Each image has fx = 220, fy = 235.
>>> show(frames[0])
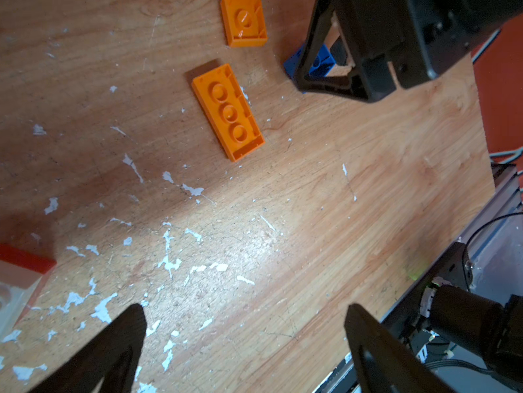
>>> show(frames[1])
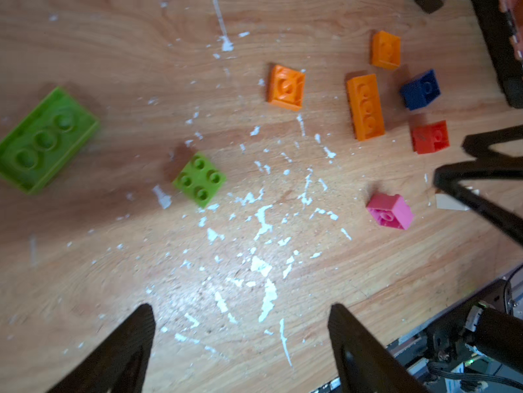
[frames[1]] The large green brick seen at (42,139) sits 6.6 in from the gripper's fingertips.
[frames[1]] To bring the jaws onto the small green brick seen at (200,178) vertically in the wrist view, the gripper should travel 0.6 in up.
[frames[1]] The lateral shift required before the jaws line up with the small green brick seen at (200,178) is 1.3 in left.
